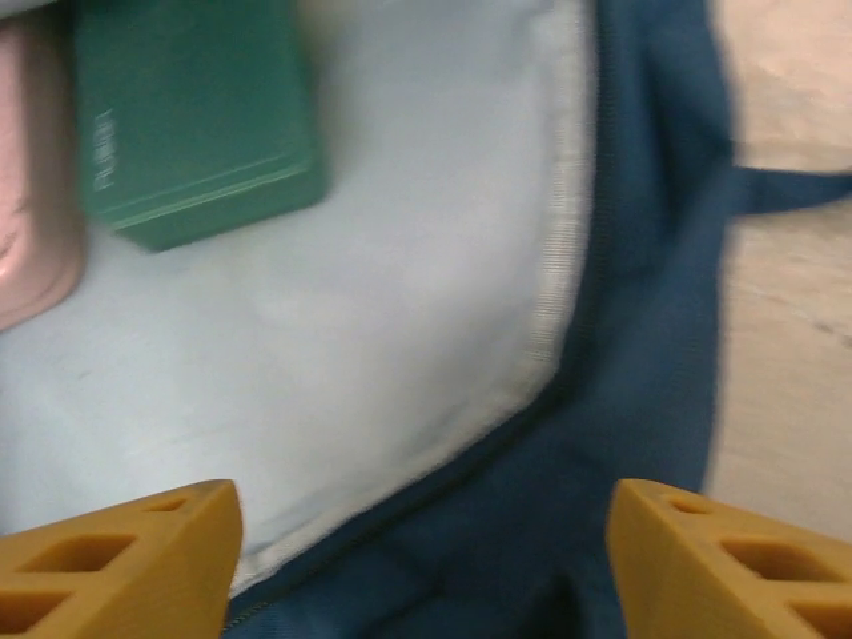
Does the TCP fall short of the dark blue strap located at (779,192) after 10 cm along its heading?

Yes

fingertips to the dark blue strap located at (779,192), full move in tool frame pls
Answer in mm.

Right 134 mm, then up 25 mm, then forward 132 mm

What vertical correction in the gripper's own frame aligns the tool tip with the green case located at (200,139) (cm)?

Up 5.0 cm

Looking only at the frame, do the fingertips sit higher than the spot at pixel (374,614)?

Yes

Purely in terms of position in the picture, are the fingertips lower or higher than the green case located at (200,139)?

Lower

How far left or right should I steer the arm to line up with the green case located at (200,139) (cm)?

Left 6.8 cm

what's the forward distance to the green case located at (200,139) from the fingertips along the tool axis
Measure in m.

0.092 m

